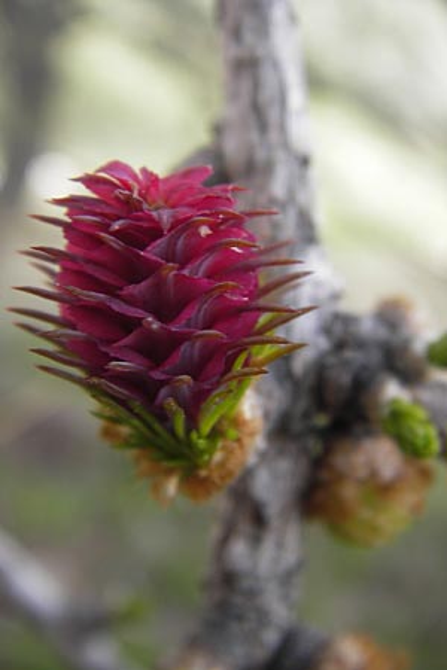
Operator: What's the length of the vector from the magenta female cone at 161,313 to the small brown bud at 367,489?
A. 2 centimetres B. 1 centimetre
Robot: A
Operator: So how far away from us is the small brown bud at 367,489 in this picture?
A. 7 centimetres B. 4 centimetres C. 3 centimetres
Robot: A
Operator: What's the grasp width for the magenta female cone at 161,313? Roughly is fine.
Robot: 1 centimetre.
